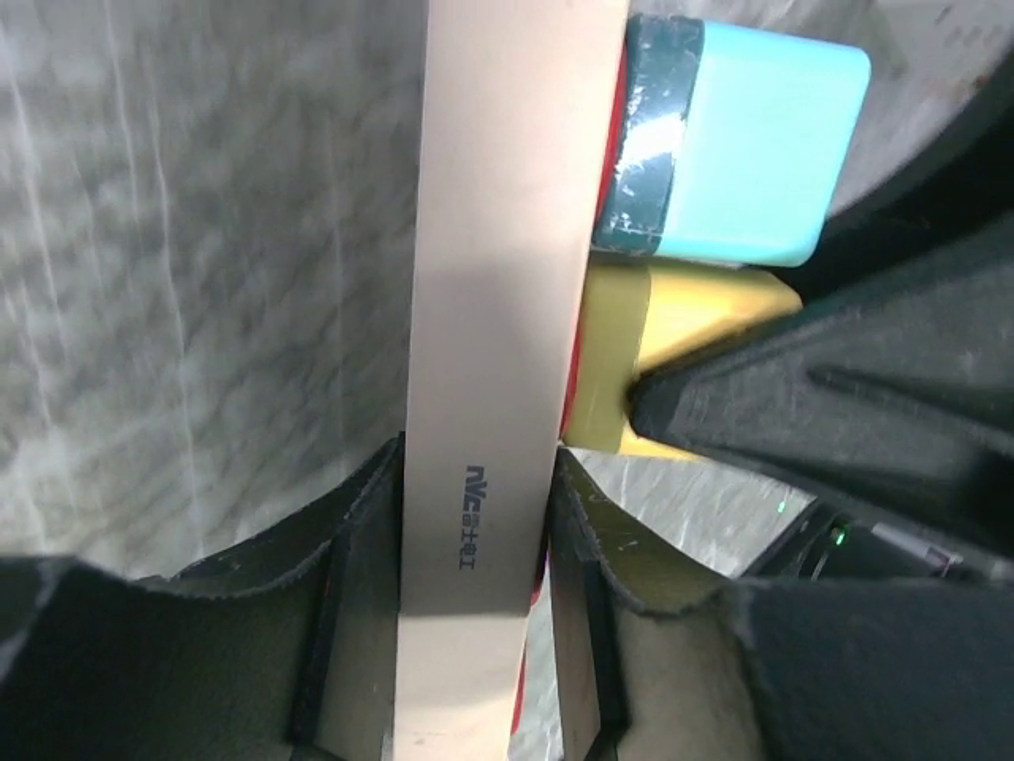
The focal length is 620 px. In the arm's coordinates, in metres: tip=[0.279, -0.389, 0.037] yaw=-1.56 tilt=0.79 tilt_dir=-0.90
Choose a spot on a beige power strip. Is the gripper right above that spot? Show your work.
Beige power strip: at (518, 70)
Where the gripper would land: (420, 415)
Error right in the picture ≈ -0.010 m (measured parallel to the ground, though from here the point appears right of the landing spot)
Error up in the picture ≈ 0.082 m
Picture right, in the arm's axes = (cos(yaw), sin(yaw)) = (cos(-1.56), sin(-1.56)) = (0.011, -1.000)
Picture up, in the arm's axes = (-sin(yaw), cos(yaw)) = (1.000, 0.011)
Move = error right * picture right + error up * picture up = -0.010 * (0.011, -1.000) + 0.082 * (1.000, 0.011) = (0.082, 0.011) m
Goal = tip + move = (0.279, -0.389) + (0.082, 0.011) = (0.361, -0.378) m
Length of the move = sqrt(0.082^2 + 0.011^2) = 0.083 m
Lined up (within 0.02 m)? 0.083 >= 0.02, so no
